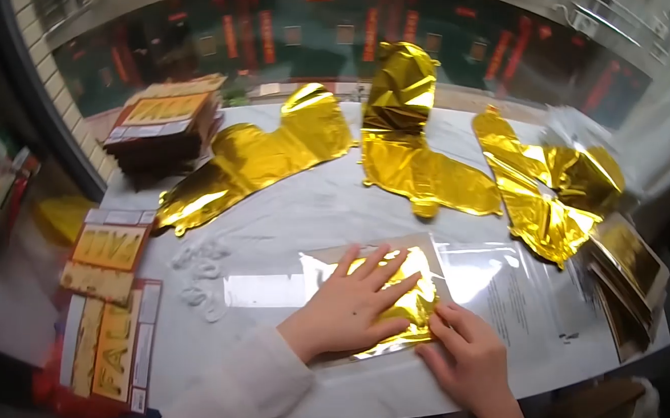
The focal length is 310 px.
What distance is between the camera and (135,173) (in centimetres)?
51.8

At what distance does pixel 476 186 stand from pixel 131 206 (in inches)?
24.52

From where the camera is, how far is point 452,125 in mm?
625

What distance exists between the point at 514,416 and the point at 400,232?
30.9 cm

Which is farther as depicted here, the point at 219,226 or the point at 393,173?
the point at 393,173

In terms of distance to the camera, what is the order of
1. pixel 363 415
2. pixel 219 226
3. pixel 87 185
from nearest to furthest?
pixel 363 415 < pixel 219 226 < pixel 87 185

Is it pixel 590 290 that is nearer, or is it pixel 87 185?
pixel 590 290

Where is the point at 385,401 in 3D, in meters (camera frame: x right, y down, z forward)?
(0.059, 0.228, 0.316)

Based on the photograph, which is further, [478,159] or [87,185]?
[87,185]

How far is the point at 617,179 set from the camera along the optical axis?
1.464 ft

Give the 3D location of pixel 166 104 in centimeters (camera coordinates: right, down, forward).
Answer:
(-31.3, -20.7, 50.0)

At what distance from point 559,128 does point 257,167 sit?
63.0 centimetres

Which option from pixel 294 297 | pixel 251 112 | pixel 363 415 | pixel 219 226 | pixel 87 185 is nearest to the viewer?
pixel 363 415

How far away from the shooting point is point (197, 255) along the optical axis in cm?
43.3

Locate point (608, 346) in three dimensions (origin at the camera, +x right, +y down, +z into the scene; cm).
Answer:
(46.4, 21.0, 33.2)

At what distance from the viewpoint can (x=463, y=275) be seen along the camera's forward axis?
41.9cm

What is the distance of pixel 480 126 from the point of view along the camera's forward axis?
0.623 meters

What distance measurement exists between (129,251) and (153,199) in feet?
0.372

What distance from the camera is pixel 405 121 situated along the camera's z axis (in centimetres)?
59.1

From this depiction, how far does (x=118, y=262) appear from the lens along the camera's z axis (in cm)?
41.2

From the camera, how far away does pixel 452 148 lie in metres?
0.571

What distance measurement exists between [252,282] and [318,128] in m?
0.324

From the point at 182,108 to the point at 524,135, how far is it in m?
0.765
